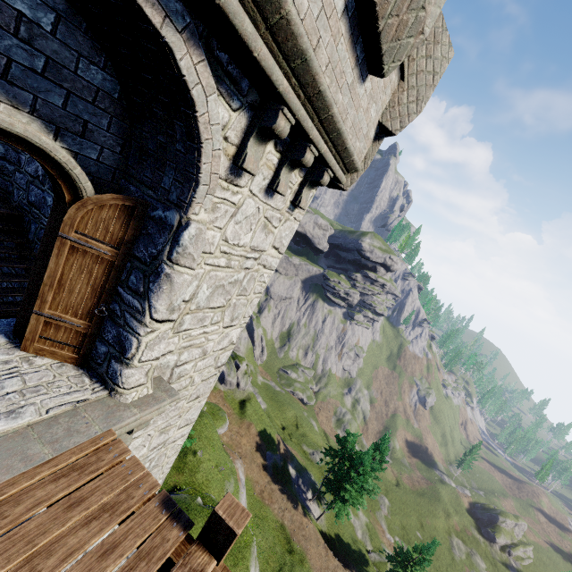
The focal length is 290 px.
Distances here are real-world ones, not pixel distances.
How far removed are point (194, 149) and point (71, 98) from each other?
4.42 ft

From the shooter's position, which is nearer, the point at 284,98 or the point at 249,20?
the point at 249,20

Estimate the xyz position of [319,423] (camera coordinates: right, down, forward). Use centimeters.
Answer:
(790, 3232, 6738)

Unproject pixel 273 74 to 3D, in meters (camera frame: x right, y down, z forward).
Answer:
(-0.12, -2.12, 2.87)

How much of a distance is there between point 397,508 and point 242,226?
2883 inches

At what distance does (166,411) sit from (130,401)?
198 cm

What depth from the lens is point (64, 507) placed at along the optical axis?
107 inches

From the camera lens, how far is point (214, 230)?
407cm

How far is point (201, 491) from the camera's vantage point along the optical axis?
22500 mm

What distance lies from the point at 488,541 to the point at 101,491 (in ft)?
300

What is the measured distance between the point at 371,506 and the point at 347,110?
224ft

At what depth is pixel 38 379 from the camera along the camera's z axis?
3.71 meters

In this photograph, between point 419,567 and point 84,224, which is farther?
point 419,567

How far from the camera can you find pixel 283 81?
3029mm

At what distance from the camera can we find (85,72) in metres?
2.99

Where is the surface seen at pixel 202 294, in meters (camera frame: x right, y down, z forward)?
(-1.36, 0.14, 4.67)

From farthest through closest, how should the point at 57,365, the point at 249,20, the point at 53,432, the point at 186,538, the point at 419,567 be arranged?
the point at 419,567, the point at 57,365, the point at 53,432, the point at 186,538, the point at 249,20

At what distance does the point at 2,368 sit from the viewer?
360cm

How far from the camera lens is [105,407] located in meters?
3.84

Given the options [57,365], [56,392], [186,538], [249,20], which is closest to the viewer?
[249,20]

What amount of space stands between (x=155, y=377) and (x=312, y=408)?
7226 centimetres

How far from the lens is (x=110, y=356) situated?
400 centimetres

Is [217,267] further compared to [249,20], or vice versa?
[217,267]
